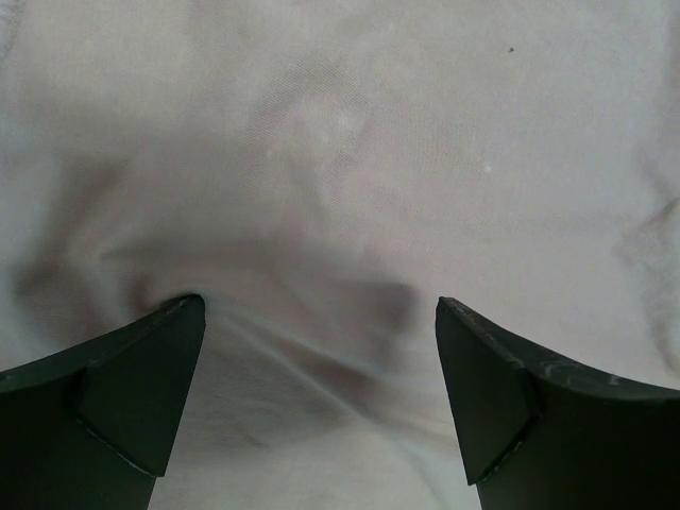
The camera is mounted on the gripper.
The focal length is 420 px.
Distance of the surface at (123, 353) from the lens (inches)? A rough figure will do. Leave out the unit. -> 4
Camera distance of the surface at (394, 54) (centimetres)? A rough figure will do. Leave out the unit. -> 15
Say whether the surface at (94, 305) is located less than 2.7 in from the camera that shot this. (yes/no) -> No
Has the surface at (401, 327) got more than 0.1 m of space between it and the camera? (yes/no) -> Yes
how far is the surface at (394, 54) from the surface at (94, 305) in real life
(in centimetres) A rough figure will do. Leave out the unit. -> 14
